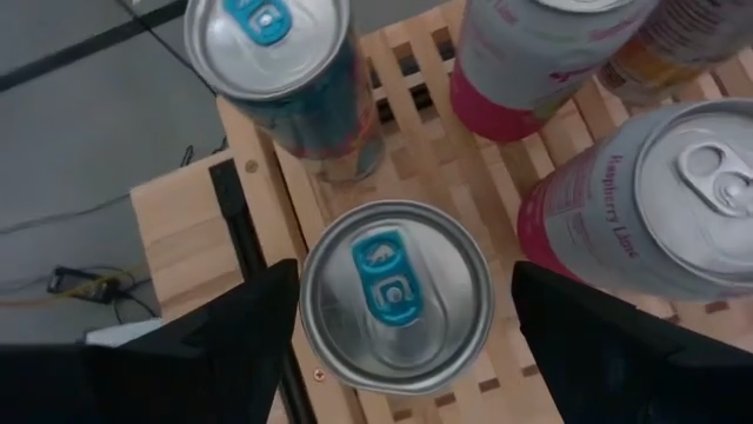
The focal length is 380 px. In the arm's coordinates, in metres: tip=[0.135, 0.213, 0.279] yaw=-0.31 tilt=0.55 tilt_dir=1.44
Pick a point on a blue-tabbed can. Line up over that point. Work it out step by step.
Blue-tabbed can: pixel (397, 296)
Where the gripper would land: (414, 282)
Gap right in the picture ~ -0.004 m
Gap up in the picture ~ -0.003 m
Picture right, in the arm's axes = (cos(yaw), sin(yaw)) = (cos(-0.31), sin(-0.31)) = (0.952, -0.305)
Picture up, in the arm's axes = (-sin(yaw), cos(yaw)) = (0.305, 0.952)
Move = gap right * picture right + gap up * picture up = -0.004 * (0.952, -0.305) + (-0.003) * (0.305, 0.952) = (-0.005, -0.002) m
Target = tip + move = (0.135, 0.213) + (-0.005, -0.002) = (0.130, 0.211) m
Length of the move = sqrt((-0.005)**2 + (-0.002)**2) = 0.005 m
Lined up before the move (within 0.02 m)? 0.005 < 0.02, so yes
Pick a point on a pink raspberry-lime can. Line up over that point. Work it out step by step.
Pink raspberry-lime can: pixel (659, 200)
Where the gripper would land: (414, 282)
Gap right in the picture ~ 0.073 m
Gap up in the picture ~ 0.023 m
Picture right, in the arm's axes = (cos(yaw), sin(yaw)) = (cos(-0.31), sin(-0.31)) = (0.952, -0.305)
Picture up, in the arm's axes = (-sin(yaw), cos(yaw)) = (0.305, 0.952)
Move = gap right * picture right + gap up * picture up = 0.073 * (0.952, -0.305) + 0.023 * (0.305, 0.952) = (0.077, 0.000) m
Target = tip + move = (0.135, 0.213) + (0.077, 0.000) = (0.212, 0.213) m
Length of the move = sqrt(0.077**2 + 0.000**2) = 0.077 m
Lined up before the move (within 0.02 m)? 0.077 >= 0.02, so no
